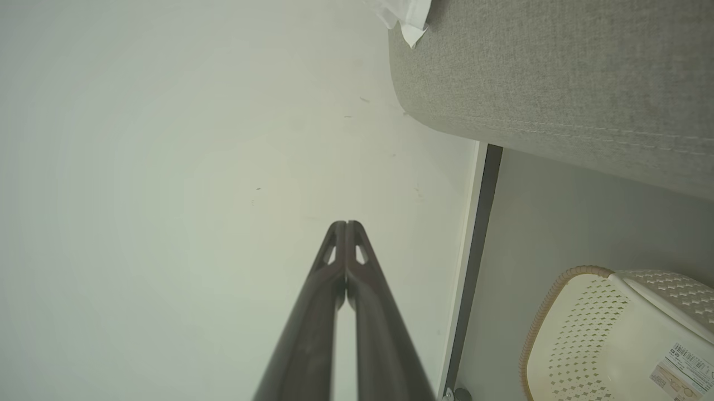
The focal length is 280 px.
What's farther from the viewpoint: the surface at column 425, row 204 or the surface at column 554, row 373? surface at column 425, row 204
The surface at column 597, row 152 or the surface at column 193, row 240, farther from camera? surface at column 193, row 240
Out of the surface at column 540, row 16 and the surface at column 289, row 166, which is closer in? surface at column 540, row 16
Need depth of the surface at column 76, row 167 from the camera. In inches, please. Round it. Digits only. 22
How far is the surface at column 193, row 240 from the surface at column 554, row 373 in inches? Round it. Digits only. 31
